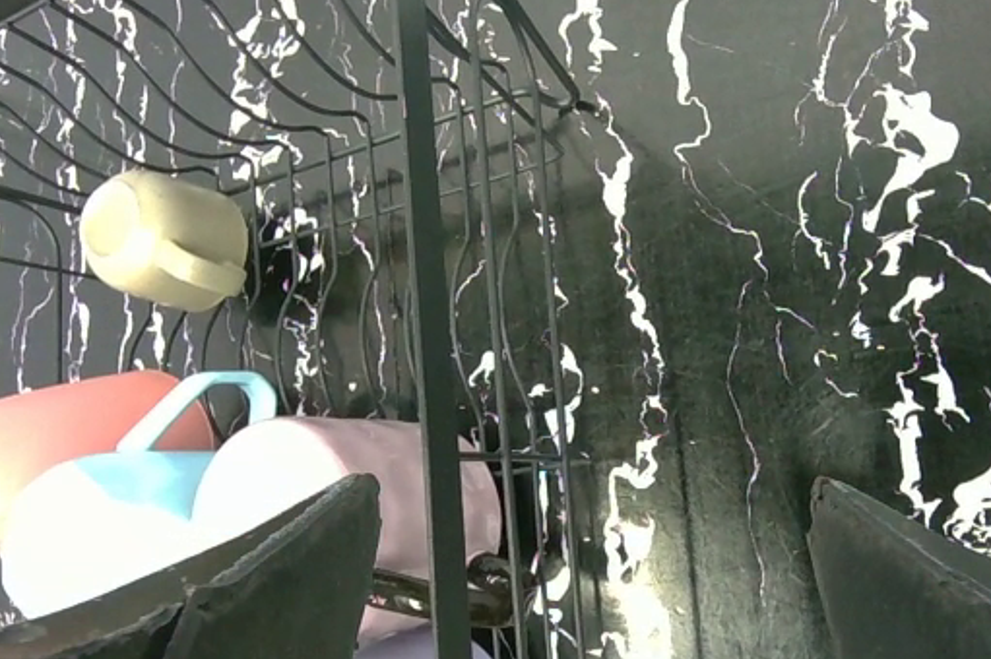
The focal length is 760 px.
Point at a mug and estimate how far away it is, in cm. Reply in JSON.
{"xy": [165, 241], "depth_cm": 35.6}
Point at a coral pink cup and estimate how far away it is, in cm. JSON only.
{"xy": [22, 435], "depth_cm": 31.3}
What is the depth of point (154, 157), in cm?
46.9
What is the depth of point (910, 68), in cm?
29.5
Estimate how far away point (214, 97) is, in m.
0.45
